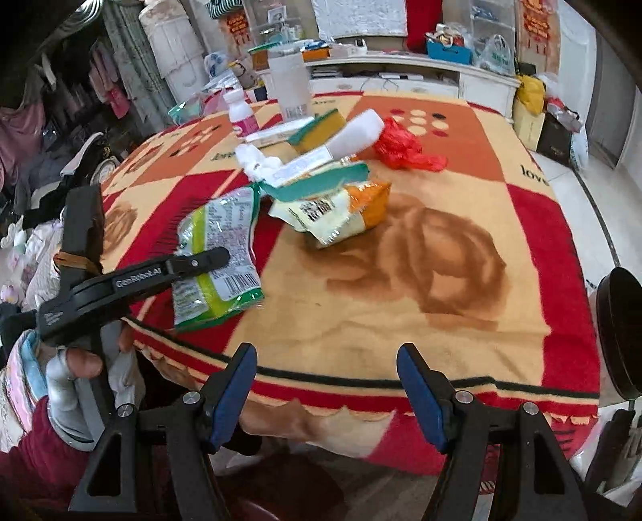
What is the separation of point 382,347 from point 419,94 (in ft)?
2.01

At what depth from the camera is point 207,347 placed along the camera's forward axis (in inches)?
7.59

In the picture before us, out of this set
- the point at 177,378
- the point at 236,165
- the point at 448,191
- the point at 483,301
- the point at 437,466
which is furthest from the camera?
the point at 236,165

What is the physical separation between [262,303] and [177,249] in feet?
0.53

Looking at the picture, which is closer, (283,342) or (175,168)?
(283,342)

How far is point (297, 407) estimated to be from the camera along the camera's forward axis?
15.9cm

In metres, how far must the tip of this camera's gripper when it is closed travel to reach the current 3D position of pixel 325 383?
0.05

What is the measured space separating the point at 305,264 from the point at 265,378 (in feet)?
0.34

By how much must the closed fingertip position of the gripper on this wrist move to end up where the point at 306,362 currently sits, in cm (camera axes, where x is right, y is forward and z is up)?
(-1.3, 4.5, -2.0)

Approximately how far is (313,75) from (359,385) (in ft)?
6.79

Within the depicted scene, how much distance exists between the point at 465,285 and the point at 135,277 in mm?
242

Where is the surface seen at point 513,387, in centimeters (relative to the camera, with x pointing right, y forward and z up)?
(14.1, 13.1, -7.7)

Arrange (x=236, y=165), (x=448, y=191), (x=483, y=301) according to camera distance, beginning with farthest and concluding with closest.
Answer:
(x=236, y=165) → (x=448, y=191) → (x=483, y=301)

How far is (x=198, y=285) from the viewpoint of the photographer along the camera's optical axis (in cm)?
18.8

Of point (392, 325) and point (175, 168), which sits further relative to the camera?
point (175, 168)

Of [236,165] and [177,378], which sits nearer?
[177,378]

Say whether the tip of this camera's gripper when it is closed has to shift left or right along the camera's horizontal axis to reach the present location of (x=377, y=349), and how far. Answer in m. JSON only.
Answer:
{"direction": "right", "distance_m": 0.038}

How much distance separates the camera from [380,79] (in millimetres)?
1233

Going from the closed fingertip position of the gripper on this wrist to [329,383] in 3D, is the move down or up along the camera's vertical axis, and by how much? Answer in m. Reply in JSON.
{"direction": "down", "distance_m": 0.033}

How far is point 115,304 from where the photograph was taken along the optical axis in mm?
115

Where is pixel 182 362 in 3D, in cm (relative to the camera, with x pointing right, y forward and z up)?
(-12.8, 19.2, -7.1)

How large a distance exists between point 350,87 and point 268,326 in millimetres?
1885

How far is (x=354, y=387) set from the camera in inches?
6.25

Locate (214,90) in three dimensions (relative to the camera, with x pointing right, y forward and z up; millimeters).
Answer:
(-889, 1406, 1585)

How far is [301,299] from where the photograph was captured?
20.2 cm

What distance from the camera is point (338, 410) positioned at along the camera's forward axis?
15.3 centimetres

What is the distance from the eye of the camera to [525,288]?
16.6 cm
